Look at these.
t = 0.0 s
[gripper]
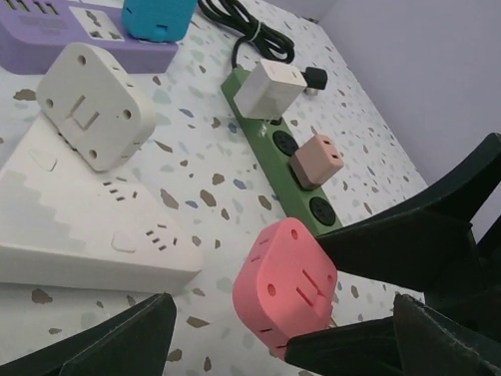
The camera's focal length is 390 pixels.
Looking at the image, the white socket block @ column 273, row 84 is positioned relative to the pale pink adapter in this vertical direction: up.
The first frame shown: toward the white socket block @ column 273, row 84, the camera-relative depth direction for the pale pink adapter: farther
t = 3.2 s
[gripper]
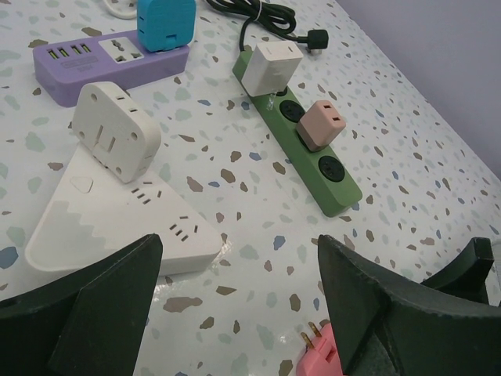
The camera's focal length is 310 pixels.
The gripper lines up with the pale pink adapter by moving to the right.
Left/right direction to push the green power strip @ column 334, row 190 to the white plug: left.
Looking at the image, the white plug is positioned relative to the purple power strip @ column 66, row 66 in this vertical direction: down.
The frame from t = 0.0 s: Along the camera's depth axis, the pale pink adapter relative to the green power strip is closer.
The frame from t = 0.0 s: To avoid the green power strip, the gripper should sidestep left.
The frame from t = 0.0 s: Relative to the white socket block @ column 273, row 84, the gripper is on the right.
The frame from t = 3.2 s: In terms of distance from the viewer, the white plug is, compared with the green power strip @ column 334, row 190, closer.
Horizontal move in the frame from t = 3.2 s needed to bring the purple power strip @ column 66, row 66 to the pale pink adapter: right.
